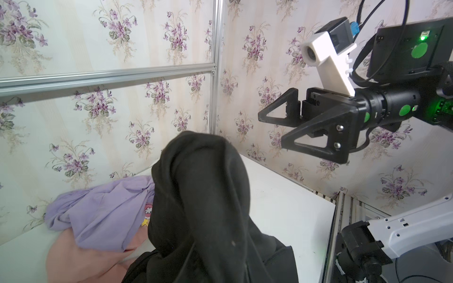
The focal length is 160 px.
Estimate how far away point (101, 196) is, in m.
0.49
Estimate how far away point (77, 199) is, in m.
0.52
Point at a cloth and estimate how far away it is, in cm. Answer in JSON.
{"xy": [74, 264], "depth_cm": 34.3}
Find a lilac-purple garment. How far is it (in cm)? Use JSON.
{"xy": [102, 211], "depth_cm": 42.7}
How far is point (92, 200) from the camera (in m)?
0.47
